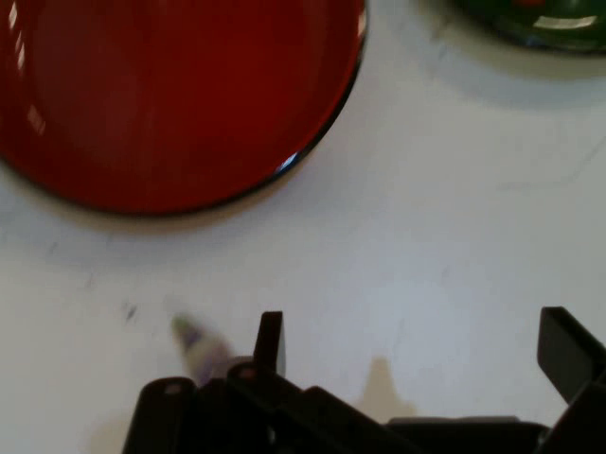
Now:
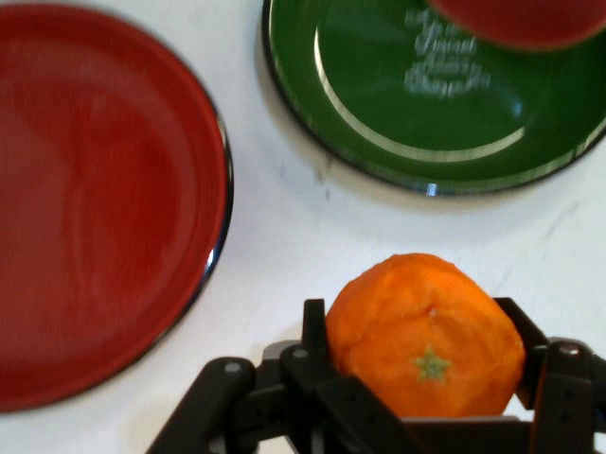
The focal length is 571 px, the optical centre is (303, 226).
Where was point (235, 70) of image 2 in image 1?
out of view
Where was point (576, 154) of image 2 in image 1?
out of view
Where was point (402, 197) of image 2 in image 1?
[513, 59]
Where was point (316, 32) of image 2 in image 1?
out of view
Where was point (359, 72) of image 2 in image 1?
out of view
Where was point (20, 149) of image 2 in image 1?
out of view
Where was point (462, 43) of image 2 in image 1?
out of view
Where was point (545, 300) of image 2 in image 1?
out of view
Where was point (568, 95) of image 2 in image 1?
out of view
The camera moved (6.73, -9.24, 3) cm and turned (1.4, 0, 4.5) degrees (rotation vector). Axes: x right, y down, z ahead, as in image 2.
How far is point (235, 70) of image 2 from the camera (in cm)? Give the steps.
In image 1: out of view, so can't triangulate
Depth: about 37.3 cm
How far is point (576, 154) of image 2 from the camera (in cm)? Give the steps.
In image 1: out of view, so can't triangulate
Depth: about 32.0 cm
